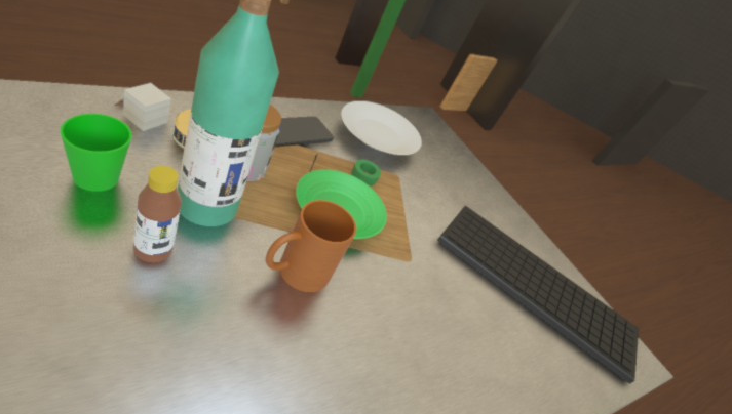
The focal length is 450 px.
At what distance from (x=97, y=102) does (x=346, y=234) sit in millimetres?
469

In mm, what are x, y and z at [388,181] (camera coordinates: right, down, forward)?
(42, -48, 862)

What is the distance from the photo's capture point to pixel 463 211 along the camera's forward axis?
865mm

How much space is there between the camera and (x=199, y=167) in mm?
551

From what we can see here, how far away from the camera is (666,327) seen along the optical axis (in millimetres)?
2228

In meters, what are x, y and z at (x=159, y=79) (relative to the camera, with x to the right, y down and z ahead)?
(-0.977, -0.604, 2.072)

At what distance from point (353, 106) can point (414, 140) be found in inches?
5.98

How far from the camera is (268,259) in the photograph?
0.556 m

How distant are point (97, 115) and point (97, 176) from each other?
84mm

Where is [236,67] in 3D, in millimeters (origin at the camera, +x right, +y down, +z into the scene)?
(-137, -148, 468)

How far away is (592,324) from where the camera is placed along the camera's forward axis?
0.769 m

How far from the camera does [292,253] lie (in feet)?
1.901

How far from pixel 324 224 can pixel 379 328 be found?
0.513 ft

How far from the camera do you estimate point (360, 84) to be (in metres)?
2.637

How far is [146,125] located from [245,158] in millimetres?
252

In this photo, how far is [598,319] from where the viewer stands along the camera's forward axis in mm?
784

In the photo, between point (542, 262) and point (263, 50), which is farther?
point (542, 262)

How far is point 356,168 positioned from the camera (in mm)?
820

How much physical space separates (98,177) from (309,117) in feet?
1.421

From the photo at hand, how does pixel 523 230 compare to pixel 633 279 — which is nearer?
pixel 523 230

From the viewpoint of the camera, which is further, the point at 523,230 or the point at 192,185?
the point at 523,230

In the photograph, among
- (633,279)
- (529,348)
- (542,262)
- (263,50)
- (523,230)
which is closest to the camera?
(263,50)

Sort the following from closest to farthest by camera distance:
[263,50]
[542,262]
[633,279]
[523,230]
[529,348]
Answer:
[263,50] → [529,348] → [542,262] → [523,230] → [633,279]
